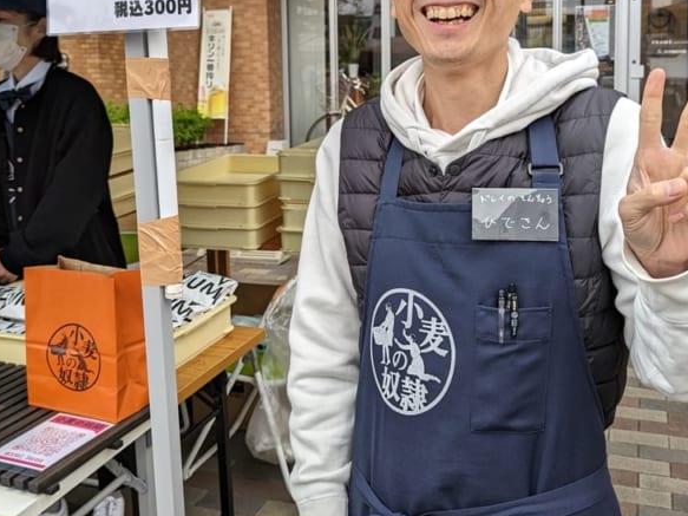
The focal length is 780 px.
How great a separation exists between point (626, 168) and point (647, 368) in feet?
1.06

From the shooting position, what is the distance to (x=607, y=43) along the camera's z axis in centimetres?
1128

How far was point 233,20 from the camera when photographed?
41.3 ft

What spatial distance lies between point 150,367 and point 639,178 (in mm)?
1302

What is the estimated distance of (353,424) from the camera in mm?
1583

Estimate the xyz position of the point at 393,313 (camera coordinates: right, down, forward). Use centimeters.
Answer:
(9, 10, 141)

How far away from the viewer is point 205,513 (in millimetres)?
3373

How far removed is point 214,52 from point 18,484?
11.6 m

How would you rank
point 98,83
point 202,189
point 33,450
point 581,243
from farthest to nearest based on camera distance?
point 98,83, point 202,189, point 33,450, point 581,243

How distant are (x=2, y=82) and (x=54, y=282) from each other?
1581 millimetres

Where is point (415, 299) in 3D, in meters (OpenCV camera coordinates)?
(0.13, 0.07, 1.38)

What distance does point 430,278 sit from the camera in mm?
1362

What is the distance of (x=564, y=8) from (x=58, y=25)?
35.7ft

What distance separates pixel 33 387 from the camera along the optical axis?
2158 mm

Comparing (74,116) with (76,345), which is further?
(74,116)

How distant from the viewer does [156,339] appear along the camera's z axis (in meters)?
1.96

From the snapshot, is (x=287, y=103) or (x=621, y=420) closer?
(x=621, y=420)

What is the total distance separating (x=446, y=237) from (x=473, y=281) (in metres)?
0.09

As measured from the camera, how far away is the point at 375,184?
1.47 meters

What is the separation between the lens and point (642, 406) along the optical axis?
14.5ft

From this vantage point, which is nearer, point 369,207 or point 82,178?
point 369,207

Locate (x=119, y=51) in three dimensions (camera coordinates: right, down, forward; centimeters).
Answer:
(-375, -346, 1291)

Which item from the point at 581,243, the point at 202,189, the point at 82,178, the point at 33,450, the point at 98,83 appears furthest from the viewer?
the point at 98,83
